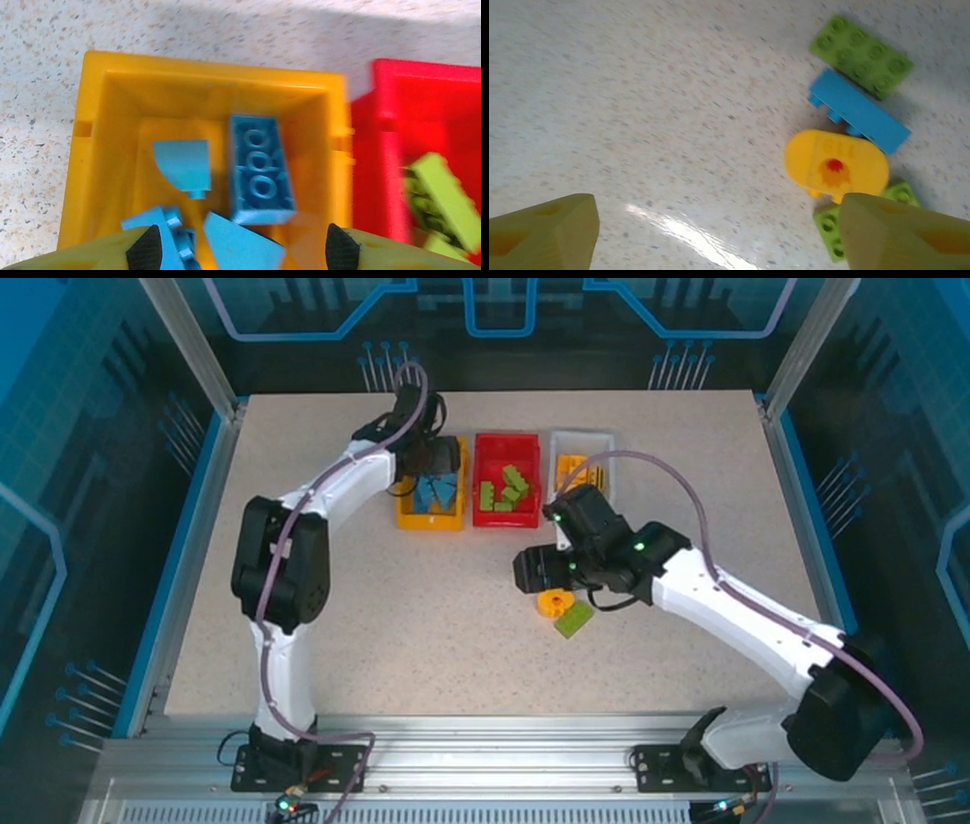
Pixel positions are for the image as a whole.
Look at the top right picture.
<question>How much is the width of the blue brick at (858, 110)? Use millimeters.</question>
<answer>Something like 21 mm.</answer>
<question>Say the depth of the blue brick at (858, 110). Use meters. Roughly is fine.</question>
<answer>It's 0.21 m away.</answer>
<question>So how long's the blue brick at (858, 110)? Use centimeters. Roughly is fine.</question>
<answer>6 cm, roughly.</answer>
